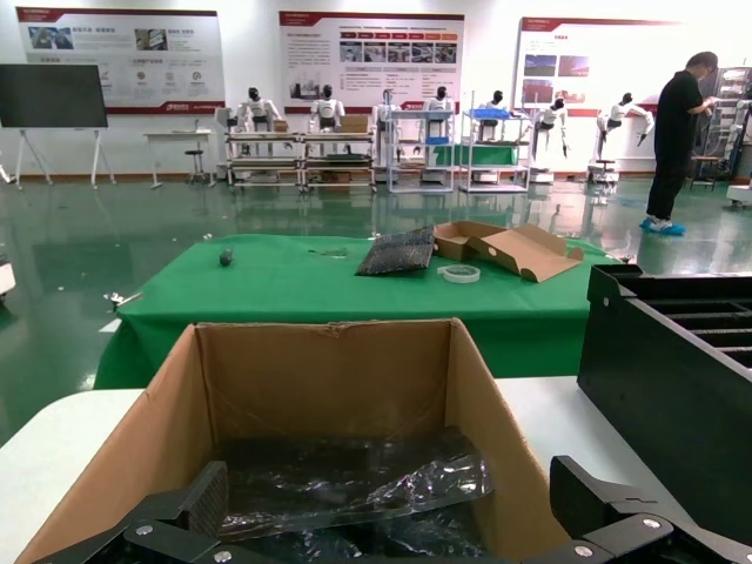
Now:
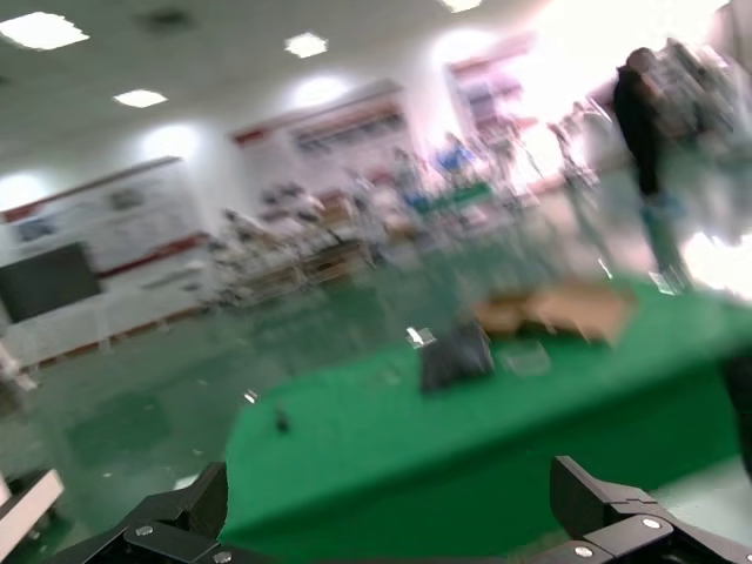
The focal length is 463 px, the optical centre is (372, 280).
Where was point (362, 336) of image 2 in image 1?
hidden
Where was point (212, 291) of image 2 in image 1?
[212, 163]
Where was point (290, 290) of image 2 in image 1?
[287, 185]
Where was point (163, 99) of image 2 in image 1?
out of view
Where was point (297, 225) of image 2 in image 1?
[314, 124]
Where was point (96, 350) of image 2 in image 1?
[85, 183]
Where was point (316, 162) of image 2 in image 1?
[353, 67]
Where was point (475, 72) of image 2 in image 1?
[542, 28]
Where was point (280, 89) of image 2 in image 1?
out of view
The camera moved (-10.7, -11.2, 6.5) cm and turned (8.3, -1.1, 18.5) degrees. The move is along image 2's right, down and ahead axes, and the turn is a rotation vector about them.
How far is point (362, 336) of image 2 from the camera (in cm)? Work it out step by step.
In image 1: hidden, so can't triangulate
Depth ≈ 459.3 cm
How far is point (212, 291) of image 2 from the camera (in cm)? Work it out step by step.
In image 1: (212, 163)
Lens distortion: small
Without the rotation = (212, 163) rotated by (-8.3, 1.1, -18.5) degrees = (207, 285)
Shift in y = 285 - 291 = -6 px, too small to triangulate
Depth ≈ 731.2 cm
